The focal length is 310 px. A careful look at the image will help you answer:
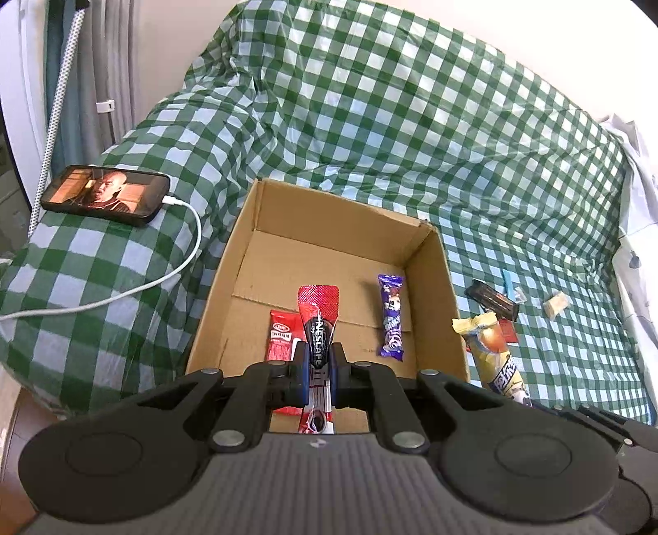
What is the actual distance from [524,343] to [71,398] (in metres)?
0.71

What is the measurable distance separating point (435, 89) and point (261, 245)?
516 mm

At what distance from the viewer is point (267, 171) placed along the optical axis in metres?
0.61

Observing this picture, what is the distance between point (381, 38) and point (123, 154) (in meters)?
0.55

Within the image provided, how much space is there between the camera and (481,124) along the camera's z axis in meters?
0.59

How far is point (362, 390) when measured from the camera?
9.4 centimetres

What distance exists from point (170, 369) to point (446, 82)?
75.0 cm

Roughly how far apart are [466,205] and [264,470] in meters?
0.78

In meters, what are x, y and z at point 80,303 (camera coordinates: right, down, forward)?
(-0.213, 0.025, 0.210)

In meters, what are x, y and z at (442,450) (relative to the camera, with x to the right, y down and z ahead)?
(0.026, 0.037, 0.054)

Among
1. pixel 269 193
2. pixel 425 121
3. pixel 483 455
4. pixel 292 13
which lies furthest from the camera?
pixel 425 121

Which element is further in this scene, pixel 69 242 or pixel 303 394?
pixel 69 242

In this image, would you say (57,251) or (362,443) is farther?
(57,251)

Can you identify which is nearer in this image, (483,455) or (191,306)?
(483,455)

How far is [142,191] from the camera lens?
28.9 cm

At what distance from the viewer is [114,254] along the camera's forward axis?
0.25 meters

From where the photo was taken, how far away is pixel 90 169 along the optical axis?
284 millimetres

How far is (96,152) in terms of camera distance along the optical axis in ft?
2.00

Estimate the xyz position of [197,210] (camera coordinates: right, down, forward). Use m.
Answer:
(-0.162, -0.085, 0.374)

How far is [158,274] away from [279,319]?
169 mm

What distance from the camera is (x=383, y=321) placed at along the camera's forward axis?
1.382 ft

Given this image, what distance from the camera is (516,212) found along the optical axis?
0.70 meters

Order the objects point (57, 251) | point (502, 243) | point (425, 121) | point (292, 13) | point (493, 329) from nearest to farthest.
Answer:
point (493, 329), point (57, 251), point (292, 13), point (425, 121), point (502, 243)
